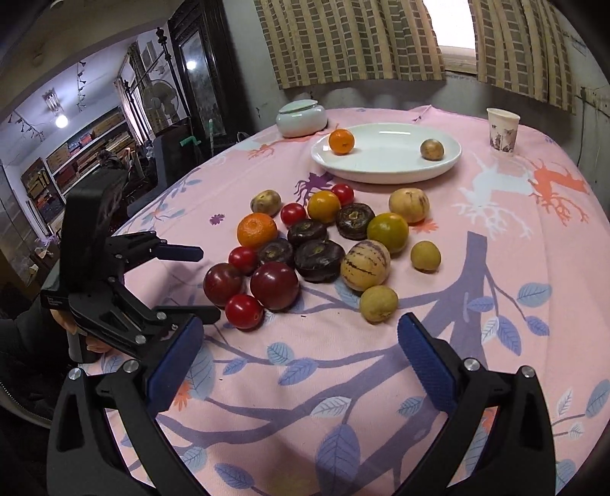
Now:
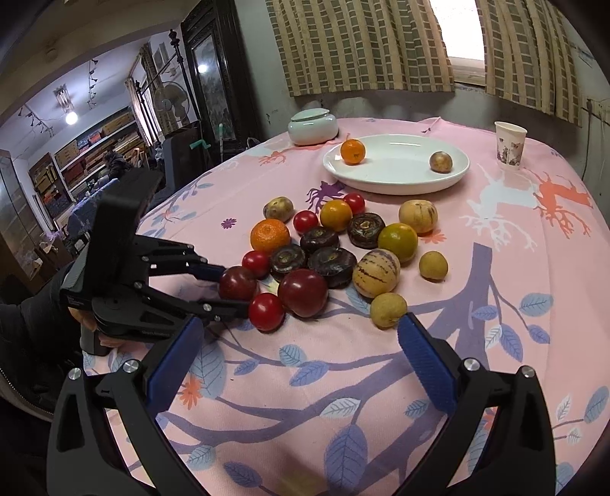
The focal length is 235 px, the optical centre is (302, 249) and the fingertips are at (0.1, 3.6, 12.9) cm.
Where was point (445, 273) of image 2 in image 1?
[438, 263]
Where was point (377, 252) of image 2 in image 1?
[365, 243]
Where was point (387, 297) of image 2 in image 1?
[376, 290]
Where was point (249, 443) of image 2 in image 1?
[239, 444]
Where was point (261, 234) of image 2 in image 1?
[247, 229]
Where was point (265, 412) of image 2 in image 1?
[254, 412]
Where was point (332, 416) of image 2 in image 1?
[322, 416]
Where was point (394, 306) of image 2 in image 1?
[384, 299]
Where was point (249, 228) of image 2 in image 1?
[236, 223]
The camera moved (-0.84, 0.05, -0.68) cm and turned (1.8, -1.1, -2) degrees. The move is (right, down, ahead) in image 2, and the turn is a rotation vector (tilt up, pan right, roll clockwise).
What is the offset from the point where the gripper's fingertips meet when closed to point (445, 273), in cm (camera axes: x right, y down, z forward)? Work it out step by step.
In image 1: (438, 263)
Lens distortion: too large to triangulate
Depth by eye ~ 17.9 cm
Right of the camera ~ 12.7 cm
Down from the camera ~ 2.1 cm
From the fingertips = (right, down, depth) - fingertips = (12.7, 2.1, 17.9) - (0.1, 3.6, 12.9) = (12.6, -1.5, 5.0) cm
Between the fingers? no
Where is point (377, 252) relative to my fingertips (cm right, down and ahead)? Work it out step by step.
In image 1: (365, 243)
Lens distortion: small
Corrected for the turn = (365, 243) rotated by (-1.8, 1.1, 2) degrees = (370, 253)
Shift in x = 370 - 377 = -7 px, too small to triangulate
Depth by eye ~ 18.2 cm
Right of the camera ~ 6.0 cm
Down from the camera ~ 0.2 cm
From the fingertips = (right, down, depth) - fingertips = (6.0, 0.2, 18.2) - (0.1, 3.6, 12.9) = (5.9, -3.4, 5.3) cm
Between the fingers? no
